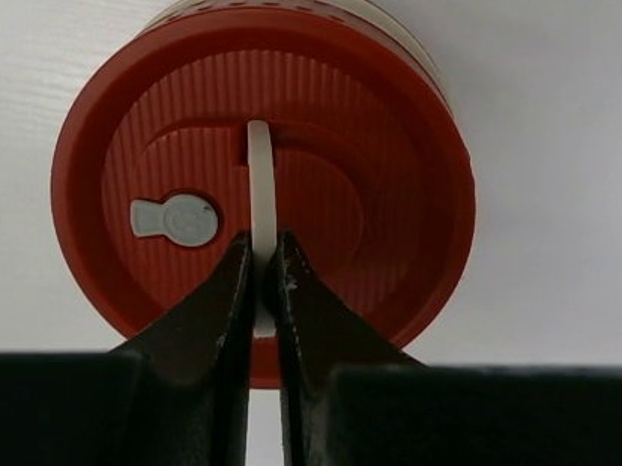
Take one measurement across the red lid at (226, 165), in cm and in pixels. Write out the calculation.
Real span: about 10.6 cm
Opposite edges: (55, 160), (471, 174)
Apparent span = sqrt((471 - 55)^2 + (174 - 160)^2) = 416 px
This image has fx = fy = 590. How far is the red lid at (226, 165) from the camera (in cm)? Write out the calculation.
Distance = focal length * real span / apparent span = 590 * 10.6 / 416 = 15.0 cm
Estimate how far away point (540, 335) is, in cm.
25.5
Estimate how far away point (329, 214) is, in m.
0.15
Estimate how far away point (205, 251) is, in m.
0.16
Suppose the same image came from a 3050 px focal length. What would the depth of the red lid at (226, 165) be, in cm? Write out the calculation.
Distance = focal length * real span / apparent span = 3050 * 10.6 / 416 = 77.7 cm
